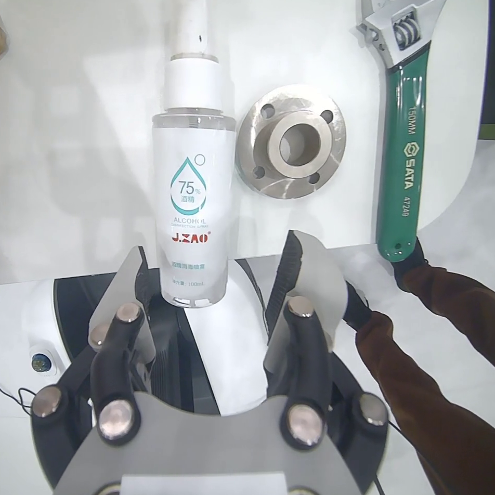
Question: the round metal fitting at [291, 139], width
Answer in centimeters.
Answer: About 5.6 centimeters.

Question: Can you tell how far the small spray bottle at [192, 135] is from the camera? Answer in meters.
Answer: About 0.103 meters.

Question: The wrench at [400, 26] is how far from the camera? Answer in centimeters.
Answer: About 10.3 centimeters.

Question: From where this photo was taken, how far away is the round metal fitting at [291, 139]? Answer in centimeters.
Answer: About 12.1 centimeters.

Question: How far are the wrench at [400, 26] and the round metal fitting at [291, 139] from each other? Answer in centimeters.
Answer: About 7.1 centimeters.

